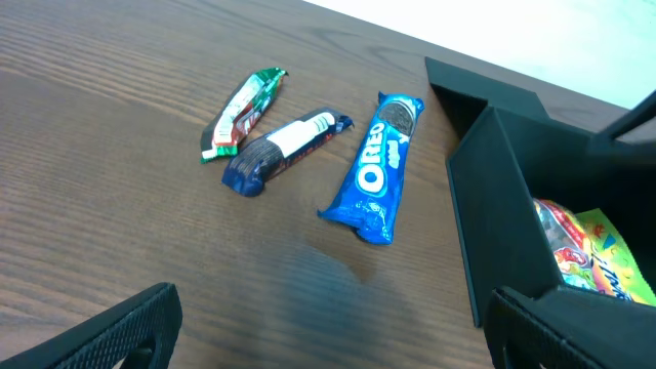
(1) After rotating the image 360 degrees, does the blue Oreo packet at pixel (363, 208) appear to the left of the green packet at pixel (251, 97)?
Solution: No
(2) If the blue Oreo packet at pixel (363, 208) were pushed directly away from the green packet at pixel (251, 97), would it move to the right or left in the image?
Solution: Right
